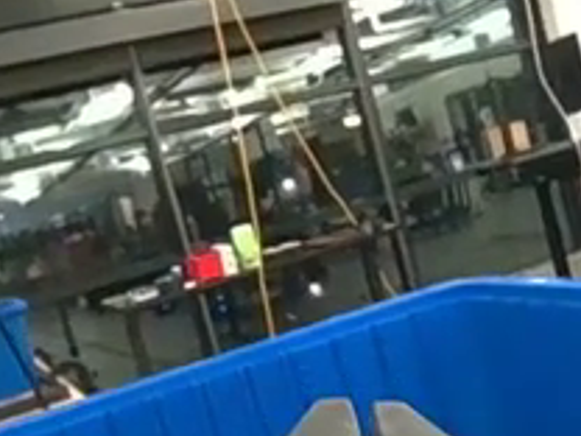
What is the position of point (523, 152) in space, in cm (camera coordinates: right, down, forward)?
(108.4, -30.1, 425.8)

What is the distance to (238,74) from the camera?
528.0 centimetres

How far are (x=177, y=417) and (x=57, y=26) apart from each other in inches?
187.23

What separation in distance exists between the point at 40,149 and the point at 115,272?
0.777 m

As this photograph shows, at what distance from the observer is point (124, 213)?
502.3 centimetres

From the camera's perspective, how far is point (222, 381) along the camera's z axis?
1.913 ft

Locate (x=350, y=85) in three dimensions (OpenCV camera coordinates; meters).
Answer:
(0.353, -0.773, 5.431)

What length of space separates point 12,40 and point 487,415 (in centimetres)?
475.4

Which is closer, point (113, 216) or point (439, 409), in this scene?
point (439, 409)

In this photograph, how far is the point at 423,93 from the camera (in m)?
5.540

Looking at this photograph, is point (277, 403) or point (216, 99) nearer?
point (277, 403)

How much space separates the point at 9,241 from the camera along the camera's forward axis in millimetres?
4855

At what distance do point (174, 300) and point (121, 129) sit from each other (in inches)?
44.90

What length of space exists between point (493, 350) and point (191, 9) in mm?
4819

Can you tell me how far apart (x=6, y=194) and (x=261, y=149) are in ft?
4.638

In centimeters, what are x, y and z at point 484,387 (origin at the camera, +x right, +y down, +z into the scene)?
(13.5, 11.8, 62.7)

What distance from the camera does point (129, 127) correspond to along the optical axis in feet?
16.776

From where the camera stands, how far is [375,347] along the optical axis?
0.613 meters

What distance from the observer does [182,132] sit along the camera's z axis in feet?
16.890

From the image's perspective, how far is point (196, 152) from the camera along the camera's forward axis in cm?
515.2
